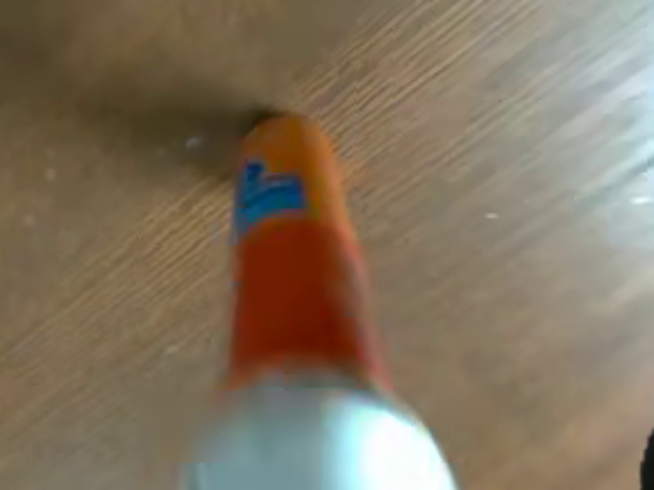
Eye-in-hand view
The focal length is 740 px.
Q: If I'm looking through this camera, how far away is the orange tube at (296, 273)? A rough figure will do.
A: Roughly 12 cm.
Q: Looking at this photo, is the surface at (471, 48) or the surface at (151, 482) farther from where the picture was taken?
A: The surface at (151, 482).
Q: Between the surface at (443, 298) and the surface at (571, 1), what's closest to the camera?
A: The surface at (571, 1).
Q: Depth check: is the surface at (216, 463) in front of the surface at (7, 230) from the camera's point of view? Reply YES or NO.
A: YES.
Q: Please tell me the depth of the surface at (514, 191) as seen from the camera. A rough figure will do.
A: Roughly 23 cm.
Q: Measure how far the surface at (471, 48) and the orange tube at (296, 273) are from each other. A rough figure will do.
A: Roughly 11 cm.
